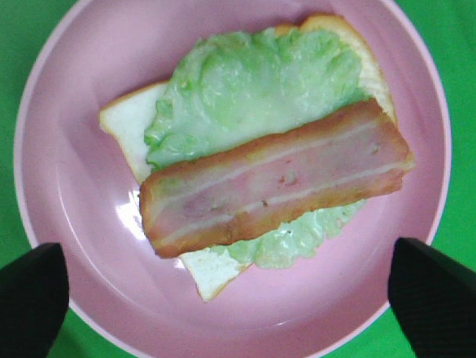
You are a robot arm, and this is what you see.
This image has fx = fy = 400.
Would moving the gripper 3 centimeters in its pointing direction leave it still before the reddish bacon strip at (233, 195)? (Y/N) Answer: Y.
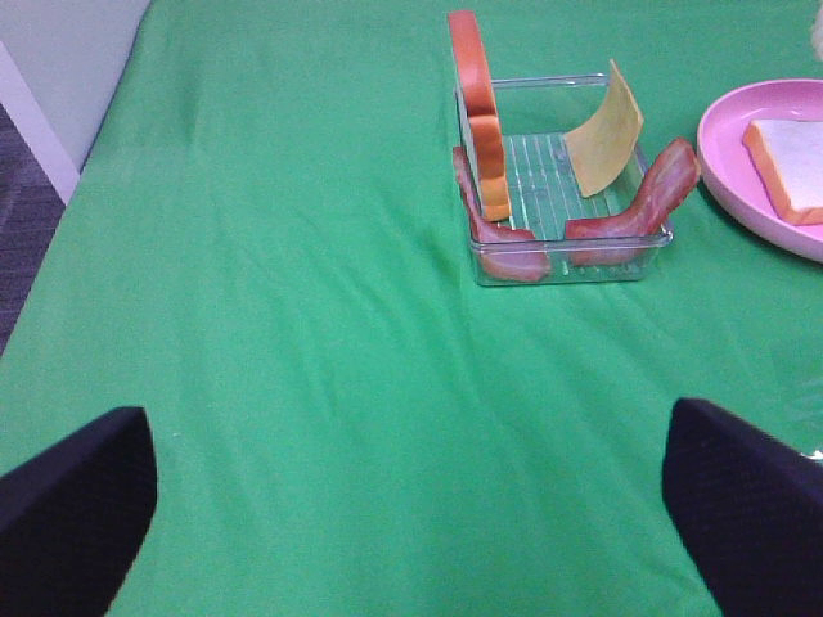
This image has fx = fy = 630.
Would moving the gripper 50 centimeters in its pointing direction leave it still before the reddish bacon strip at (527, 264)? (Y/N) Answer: N.
